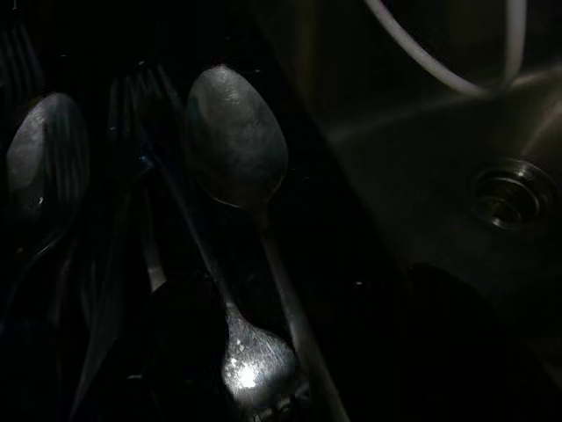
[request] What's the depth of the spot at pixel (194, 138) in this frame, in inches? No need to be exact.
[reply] It's roughly 5 in from the lens.
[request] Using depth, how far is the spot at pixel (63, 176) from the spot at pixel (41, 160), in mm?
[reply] I'd say 10 mm.
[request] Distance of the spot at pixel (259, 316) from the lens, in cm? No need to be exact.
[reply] Around 11 cm.
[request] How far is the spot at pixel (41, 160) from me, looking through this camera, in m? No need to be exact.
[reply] Roughly 0.14 m from the viewpoint.
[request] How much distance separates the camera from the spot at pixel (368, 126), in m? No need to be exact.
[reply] Maybe 0.44 m.
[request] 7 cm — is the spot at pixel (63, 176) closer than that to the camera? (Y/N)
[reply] N
